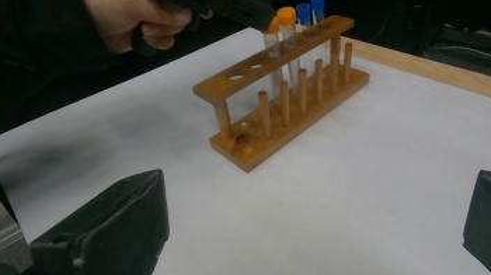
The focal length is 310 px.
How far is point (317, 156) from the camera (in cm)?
34.4
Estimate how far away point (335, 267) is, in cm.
24.8
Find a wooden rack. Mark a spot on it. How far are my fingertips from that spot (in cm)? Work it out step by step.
Where the fingertips would meet: at (308, 181), depth ≈ 11.2 cm
Wooden rack: at (250, 139), depth ≈ 35.0 cm
Forward = object depth − fingertip depth = 35.0 − 11.2 = 23.8 cm
Right of the fingertips ≈ -4.8 cm
Down from the fingertips ≈ -3.4 cm
Total distance = √(forward² + right² + down²) = √(23.8² + (-4.8)² + (-3.4)²) = 24.5 cm
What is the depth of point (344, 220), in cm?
28.0
